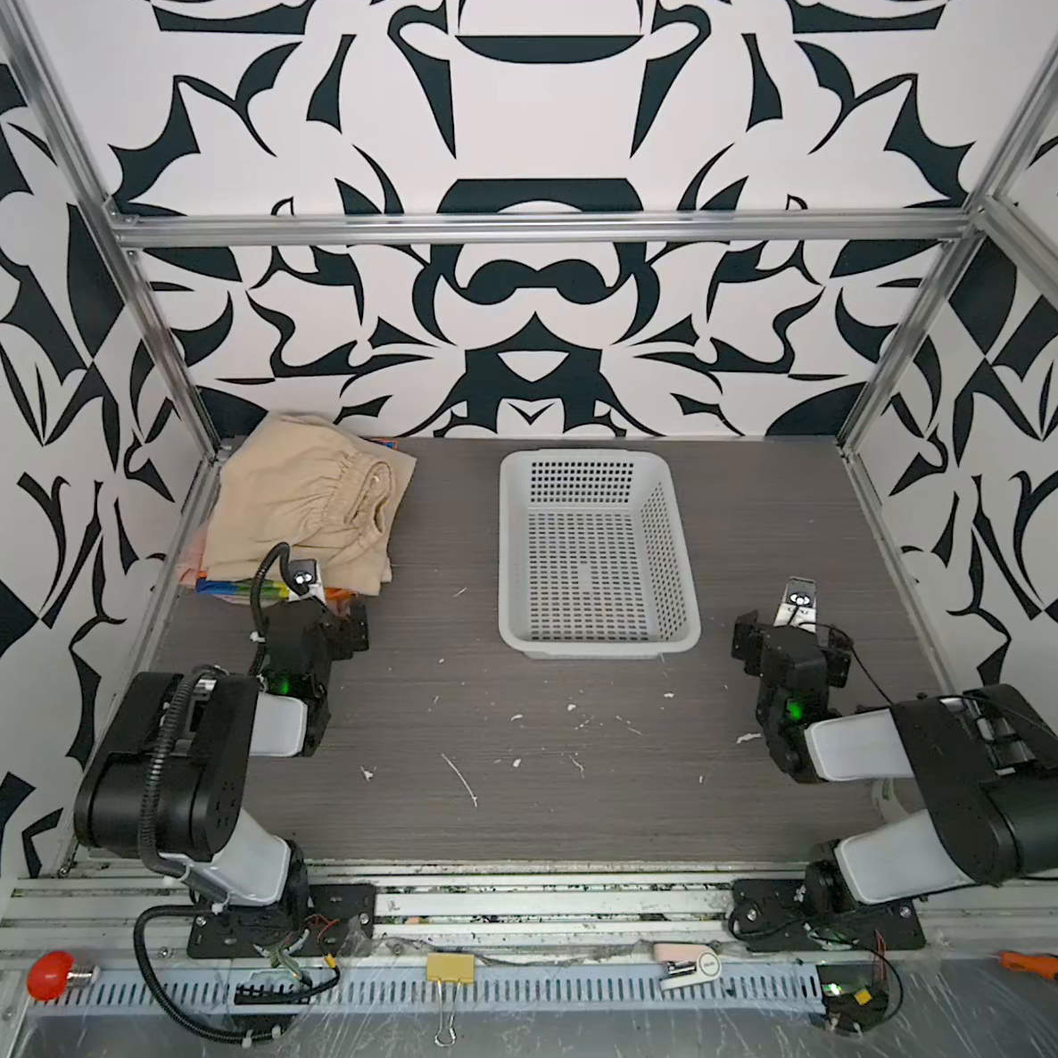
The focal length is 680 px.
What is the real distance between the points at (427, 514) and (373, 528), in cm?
29.5
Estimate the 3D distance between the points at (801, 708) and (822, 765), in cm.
8.3
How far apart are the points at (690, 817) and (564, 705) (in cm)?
20.7
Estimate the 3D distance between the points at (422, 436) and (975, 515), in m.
0.894
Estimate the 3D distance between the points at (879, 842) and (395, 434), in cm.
97.6
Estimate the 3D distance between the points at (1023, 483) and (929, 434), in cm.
21.0
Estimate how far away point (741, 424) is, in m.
1.273
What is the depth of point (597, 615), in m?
1.005
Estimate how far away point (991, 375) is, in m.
0.936
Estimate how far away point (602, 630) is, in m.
0.991
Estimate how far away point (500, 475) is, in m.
1.055
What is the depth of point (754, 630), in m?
0.865
